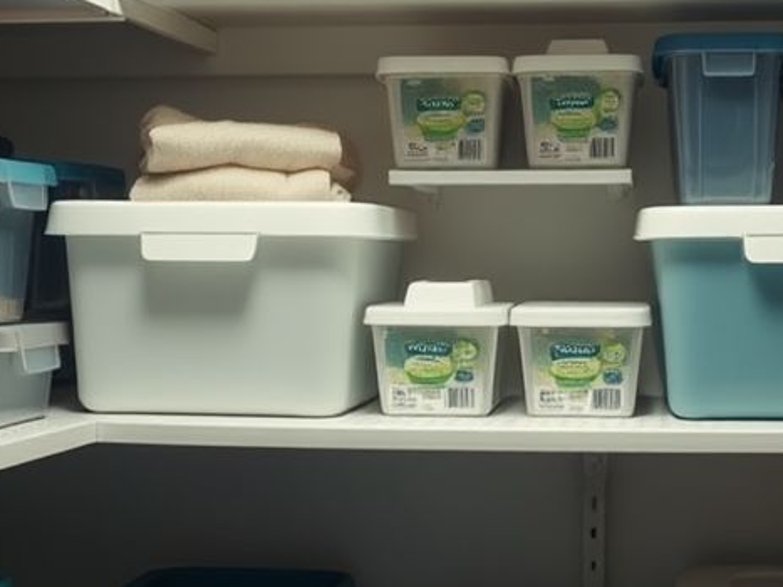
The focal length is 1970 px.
Give an estimate of the distance between pixel x=607, y=512 and pixel x=148, y=69. In metres, please. Roughly is fine.
Answer:
I get 0.8 m.
What's the distance to pixel x=770, y=492 from the camera position in metres? Roughly is fine.
Answer:
It's 2.4 m away.
Can you measure pixel x=654, y=550 to the white plastic storage box near x=225, y=306 in metres? Roughly is fine.
Answer:
It's about 0.6 m.
What's the camera depth reading for the white plastic storage box near x=225, y=306 in metres? Roughly is fine.
Answer:
Around 2.2 m.
How far is pixel x=654, y=550 from me, looking through this camera in metres? Roughly is fine.
Answer:
Roughly 2.4 m.
Looking at this photo, what's the depth of pixel x=607, y=512 in metres? Roughly is fine.
Answer:
Approximately 2.4 m.
Give me the depth of pixel x=148, y=69. In metres, please. Roughly is fine.
Answer:
I'd estimate 2.5 m.
